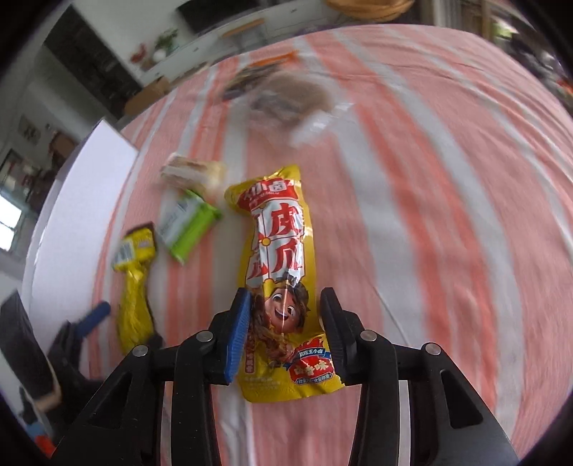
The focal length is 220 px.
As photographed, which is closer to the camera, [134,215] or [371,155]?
[371,155]

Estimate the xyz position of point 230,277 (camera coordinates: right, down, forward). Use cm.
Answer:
(-3.7, 2.8, 15.1)

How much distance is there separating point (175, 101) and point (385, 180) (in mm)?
432

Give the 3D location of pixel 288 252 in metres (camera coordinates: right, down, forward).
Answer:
(0.002, 0.007, 0.112)

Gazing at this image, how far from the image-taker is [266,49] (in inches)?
12.47

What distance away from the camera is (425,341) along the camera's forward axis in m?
0.095

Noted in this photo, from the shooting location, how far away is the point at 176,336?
0.147 metres

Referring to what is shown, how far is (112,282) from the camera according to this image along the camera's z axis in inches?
7.93

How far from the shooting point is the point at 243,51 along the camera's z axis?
1.752 m

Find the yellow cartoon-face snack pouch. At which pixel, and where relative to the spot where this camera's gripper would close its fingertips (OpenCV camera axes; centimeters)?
[283, 283], offset (-0.1, -1.5, -2.2)

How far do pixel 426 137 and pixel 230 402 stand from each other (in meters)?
0.248

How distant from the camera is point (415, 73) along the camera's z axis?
0.570 ft

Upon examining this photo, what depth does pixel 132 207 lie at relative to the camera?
0.239 m

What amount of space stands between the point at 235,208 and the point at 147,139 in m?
0.306

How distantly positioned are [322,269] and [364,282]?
2.6cm

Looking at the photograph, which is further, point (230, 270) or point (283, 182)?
point (230, 270)

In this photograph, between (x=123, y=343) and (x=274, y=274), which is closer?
(x=274, y=274)

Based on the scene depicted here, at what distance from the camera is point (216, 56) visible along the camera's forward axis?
185.8cm
